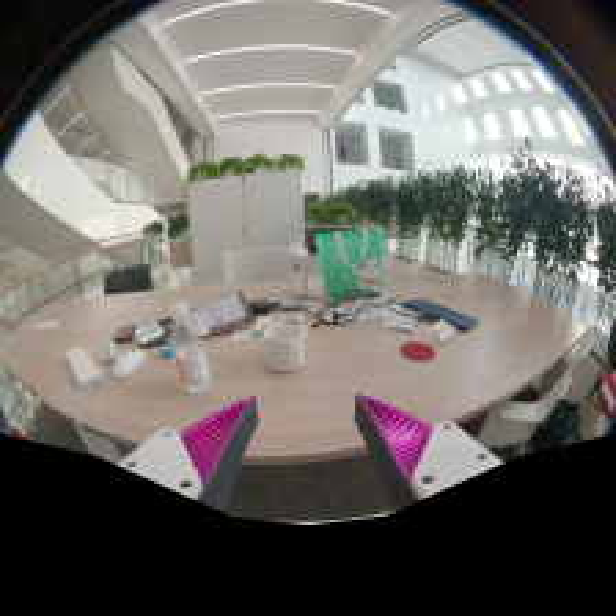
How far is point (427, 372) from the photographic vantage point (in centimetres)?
44.6

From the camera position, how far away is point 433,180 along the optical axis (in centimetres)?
256.0

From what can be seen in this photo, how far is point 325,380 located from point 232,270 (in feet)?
3.22

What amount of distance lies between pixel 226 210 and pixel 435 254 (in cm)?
281.7

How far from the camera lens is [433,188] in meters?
2.61

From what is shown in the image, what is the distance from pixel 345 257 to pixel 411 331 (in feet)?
1.21

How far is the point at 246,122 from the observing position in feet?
18.00

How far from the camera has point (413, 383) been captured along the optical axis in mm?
418

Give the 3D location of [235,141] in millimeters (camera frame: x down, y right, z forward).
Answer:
(-4969, -2240, 5702)

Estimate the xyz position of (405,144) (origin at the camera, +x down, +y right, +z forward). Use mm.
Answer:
(-4669, 2764, 5303)

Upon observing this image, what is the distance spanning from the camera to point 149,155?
12.385 feet

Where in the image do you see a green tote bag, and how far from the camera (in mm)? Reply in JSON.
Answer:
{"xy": [345, 262], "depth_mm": 861}

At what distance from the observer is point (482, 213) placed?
6.688 ft

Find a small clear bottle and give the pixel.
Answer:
(193,361)

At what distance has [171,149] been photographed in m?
4.08

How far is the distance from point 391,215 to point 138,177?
549.3 cm

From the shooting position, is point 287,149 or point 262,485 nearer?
point 262,485

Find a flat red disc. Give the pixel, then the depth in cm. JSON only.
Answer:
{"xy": [419, 350], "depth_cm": 53.1}

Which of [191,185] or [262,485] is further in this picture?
[191,185]

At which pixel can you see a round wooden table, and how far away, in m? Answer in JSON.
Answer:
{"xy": [331, 386], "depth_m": 0.430}

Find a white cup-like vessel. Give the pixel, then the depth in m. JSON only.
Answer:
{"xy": [287, 342], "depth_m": 0.454}

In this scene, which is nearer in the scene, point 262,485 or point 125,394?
point 125,394
